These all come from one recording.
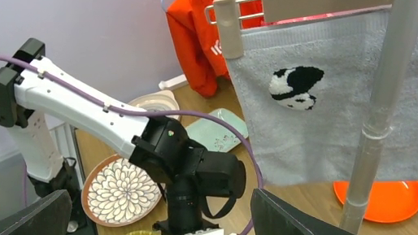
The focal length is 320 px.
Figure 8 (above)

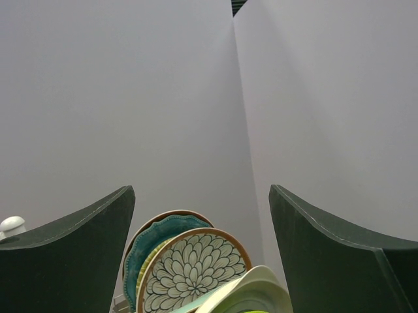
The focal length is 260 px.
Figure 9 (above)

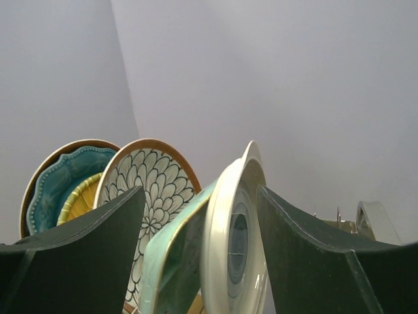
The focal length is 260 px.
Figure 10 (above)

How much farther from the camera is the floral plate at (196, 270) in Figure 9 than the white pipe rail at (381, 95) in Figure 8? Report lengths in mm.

170 mm.

